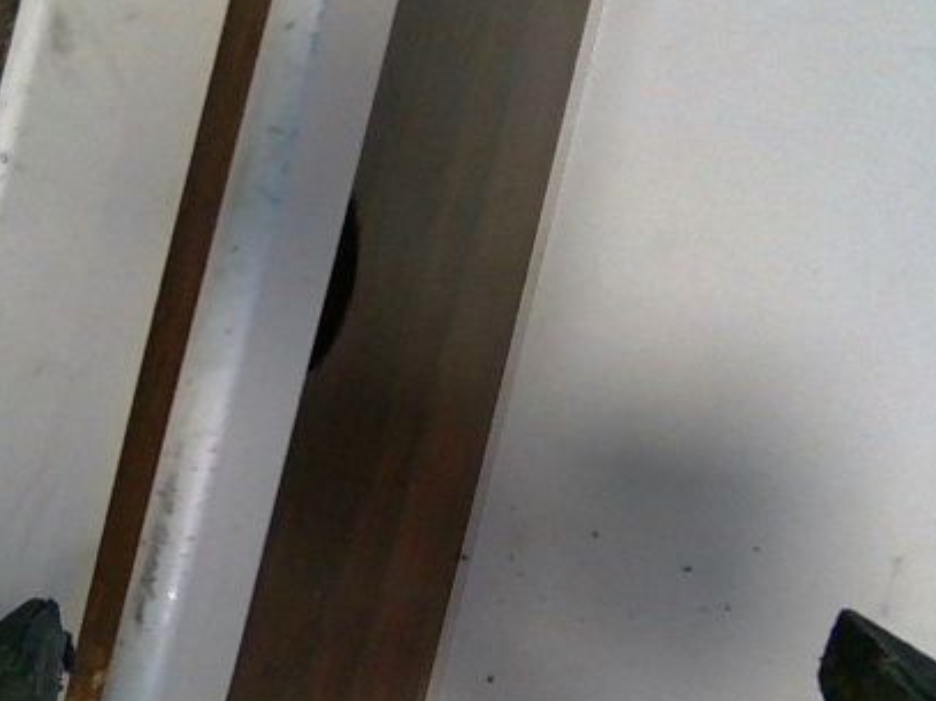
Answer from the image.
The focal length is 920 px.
Q: pointing at the handle at column 187, row 433: required horizontal and vertical move
In cm, please.
A: 2.6 centimetres left, 2.4 centimetres up.
Q: depth of the handle at column 187, row 433
In cm, please.
A: 9.2 centimetres.
